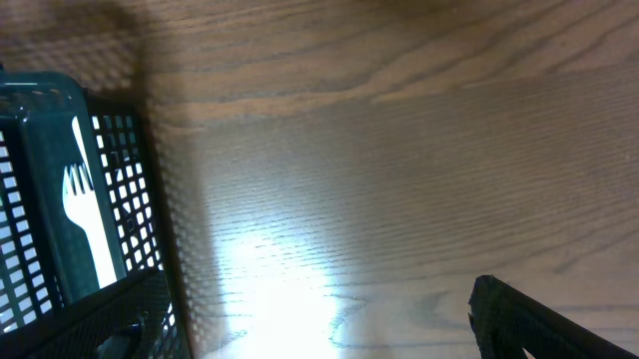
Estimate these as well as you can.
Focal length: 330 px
(1) Figure out the distance from the fingertips to the fork at pixel (78, 193). In cm, please.
Solution: 26.6
(2) What's the distance from my viewpoint to the black basket at pixel (47, 267)? In cm, please.
Solution: 27.7
(3) Tell me which way, left or right, the TCP should go for the black basket at pixel (47, 267).
Solution: left
